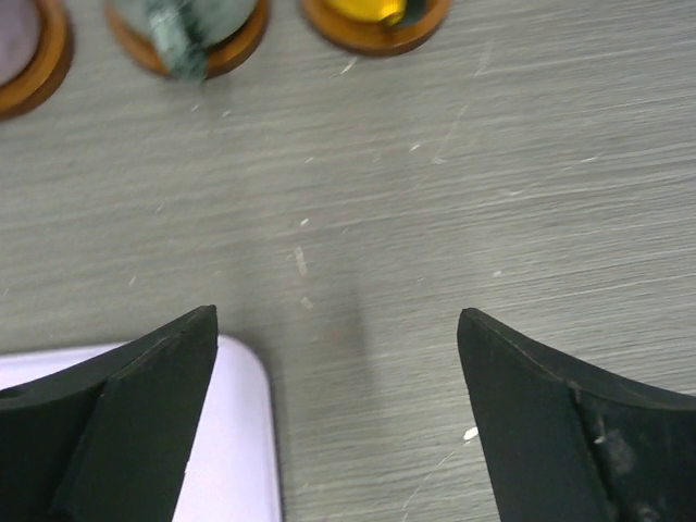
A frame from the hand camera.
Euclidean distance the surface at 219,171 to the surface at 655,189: 11.1 inches
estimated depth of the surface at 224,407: 9.9 inches
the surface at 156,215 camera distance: 10.7 inches
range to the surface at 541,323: 10.2 inches
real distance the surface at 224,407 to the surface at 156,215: 5.0 inches
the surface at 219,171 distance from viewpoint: 10.8 inches
